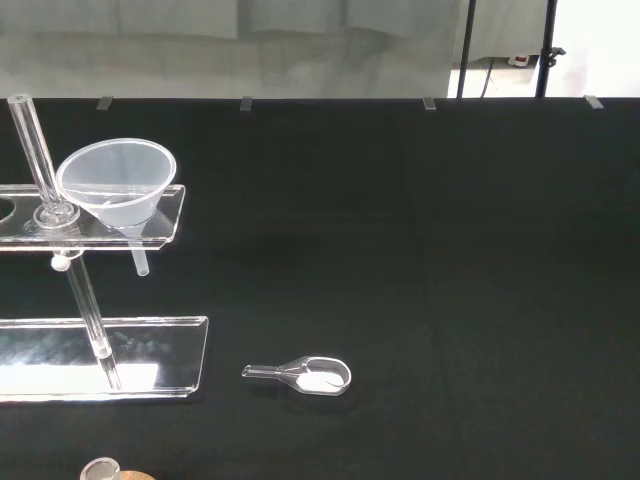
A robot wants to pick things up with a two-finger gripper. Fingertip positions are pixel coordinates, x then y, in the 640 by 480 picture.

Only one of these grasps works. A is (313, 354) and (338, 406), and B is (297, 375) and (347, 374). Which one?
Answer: A

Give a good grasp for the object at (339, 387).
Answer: [[308, 392], [334, 357]]

